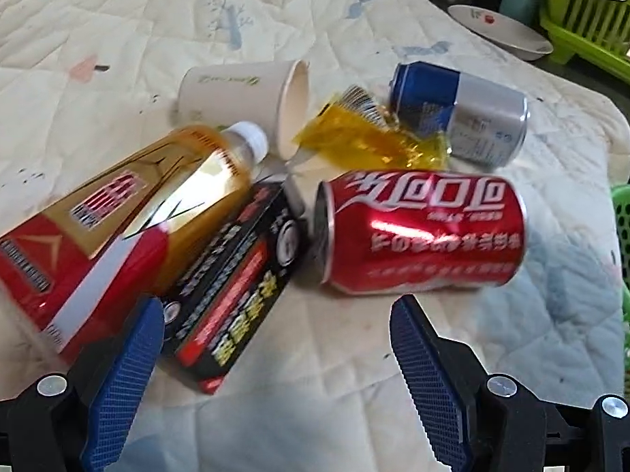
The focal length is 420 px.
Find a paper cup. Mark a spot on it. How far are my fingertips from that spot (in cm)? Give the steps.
Where the fingertips would meet: pixel (276, 304), depth ≈ 13.1 cm
Paper cup: pixel (268, 93), depth ≈ 27.1 cm
Forward = object depth - fingertip depth = 27.1 - 13.1 = 14.0 cm
Right of the fingertips ≈ -0.6 cm
Down from the fingertips ≈ -10.1 cm
Total distance = sqrt(forward^2 + right^2 + down^2) = sqrt(14.0^2 + (-0.6)^2 + (-10.1)^2) = 17.3 cm
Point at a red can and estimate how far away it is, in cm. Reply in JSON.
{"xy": [389, 231], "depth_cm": 18.8}
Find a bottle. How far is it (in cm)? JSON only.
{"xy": [71, 269], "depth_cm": 15.0}
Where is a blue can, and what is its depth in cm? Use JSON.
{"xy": [483, 118], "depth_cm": 28.3}
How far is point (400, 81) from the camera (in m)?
0.304
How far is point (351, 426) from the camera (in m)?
0.172
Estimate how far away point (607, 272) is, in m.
0.245
